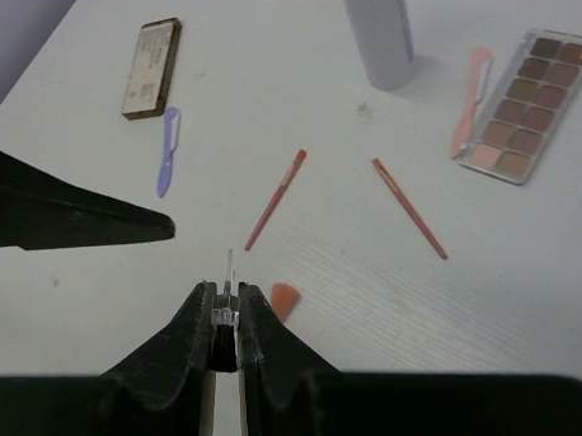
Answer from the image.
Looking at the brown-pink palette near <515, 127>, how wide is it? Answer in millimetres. 54 mm
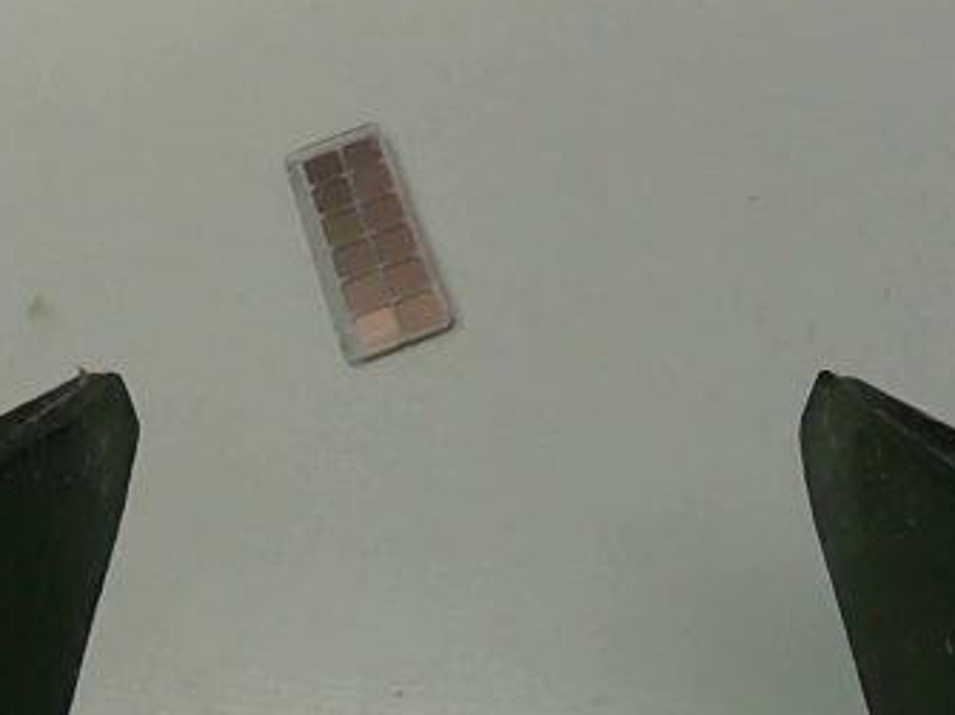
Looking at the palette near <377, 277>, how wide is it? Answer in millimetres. 54 mm
